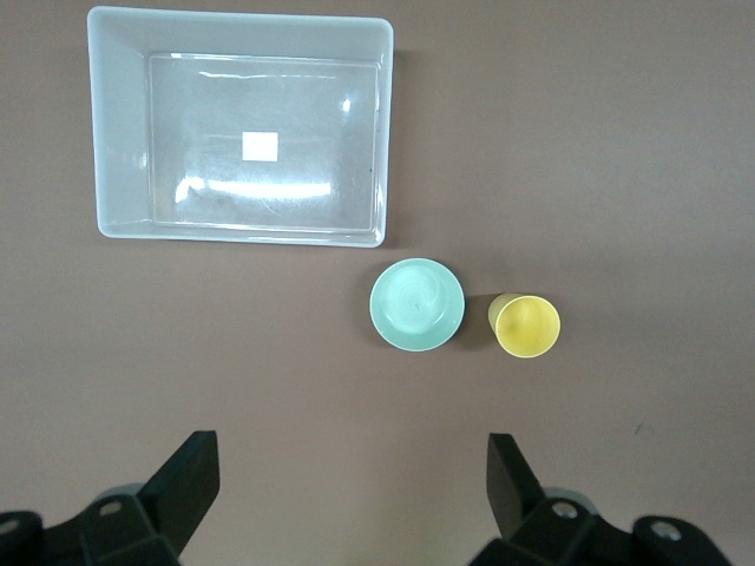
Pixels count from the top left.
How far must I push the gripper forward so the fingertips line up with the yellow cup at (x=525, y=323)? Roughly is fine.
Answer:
0.40 m
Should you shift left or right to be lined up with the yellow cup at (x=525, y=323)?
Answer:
Right
